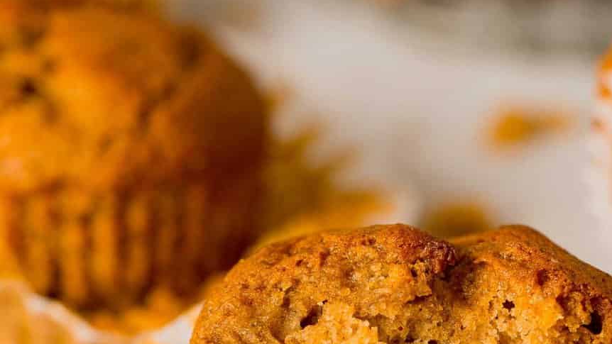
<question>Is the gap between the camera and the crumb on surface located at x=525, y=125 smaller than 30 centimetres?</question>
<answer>No</answer>
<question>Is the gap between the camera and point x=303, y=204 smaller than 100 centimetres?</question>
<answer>Yes</answer>
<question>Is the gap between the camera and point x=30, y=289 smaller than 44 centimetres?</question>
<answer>Yes</answer>
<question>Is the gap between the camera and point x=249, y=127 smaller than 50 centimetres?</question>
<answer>Yes</answer>
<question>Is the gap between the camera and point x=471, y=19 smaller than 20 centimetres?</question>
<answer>No</answer>
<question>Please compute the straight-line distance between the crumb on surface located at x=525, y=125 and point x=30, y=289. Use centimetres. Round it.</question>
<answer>Roughly 12 centimetres.</answer>
